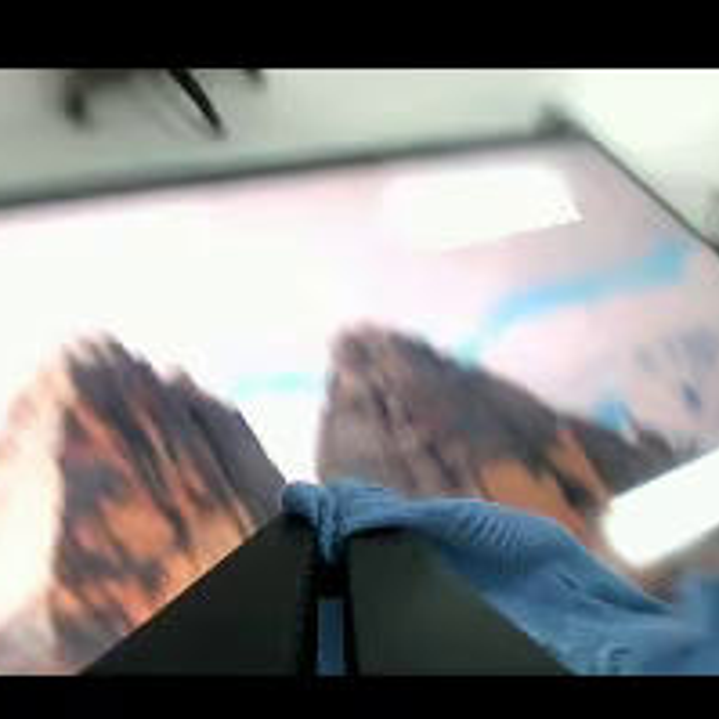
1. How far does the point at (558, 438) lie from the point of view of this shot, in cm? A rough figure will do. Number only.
94
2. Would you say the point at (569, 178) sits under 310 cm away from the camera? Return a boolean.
True
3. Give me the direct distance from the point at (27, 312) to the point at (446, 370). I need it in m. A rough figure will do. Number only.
0.45
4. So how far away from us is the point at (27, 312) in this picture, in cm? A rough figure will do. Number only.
87
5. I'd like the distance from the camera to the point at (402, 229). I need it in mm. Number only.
1128
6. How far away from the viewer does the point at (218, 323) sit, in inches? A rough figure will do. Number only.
37
